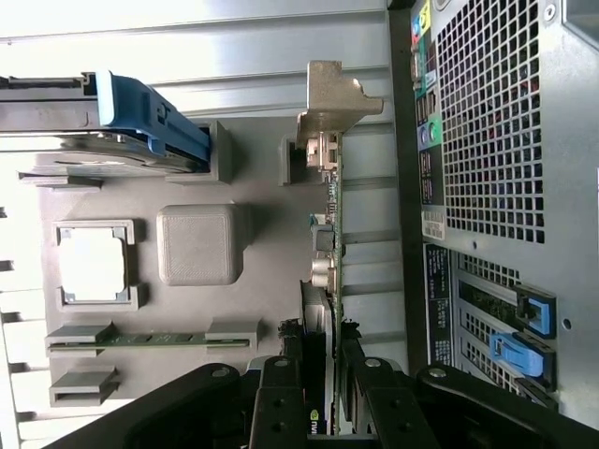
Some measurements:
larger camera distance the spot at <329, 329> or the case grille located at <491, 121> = case grille located at <491, 121>
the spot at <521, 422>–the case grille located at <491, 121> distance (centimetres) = 13
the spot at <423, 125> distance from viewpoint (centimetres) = 24
